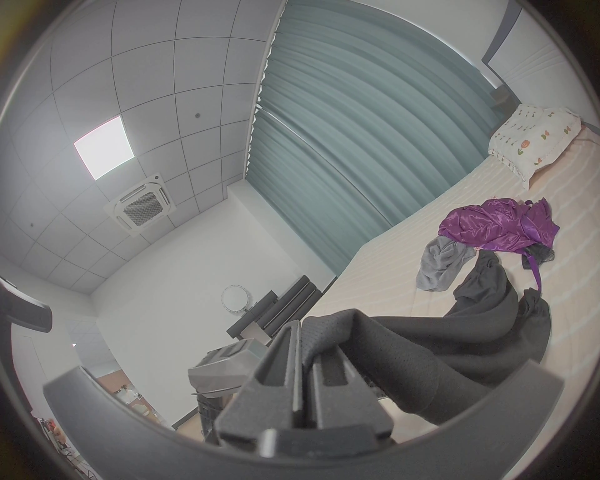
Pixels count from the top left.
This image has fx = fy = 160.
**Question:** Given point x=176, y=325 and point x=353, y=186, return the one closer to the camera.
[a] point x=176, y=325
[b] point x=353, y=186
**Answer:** [b]

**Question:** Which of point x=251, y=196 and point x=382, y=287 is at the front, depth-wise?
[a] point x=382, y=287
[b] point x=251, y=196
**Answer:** [a]

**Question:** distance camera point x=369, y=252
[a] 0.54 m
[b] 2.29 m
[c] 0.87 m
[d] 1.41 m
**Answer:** [d]

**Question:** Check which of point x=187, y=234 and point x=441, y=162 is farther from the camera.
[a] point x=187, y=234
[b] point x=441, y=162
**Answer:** [a]

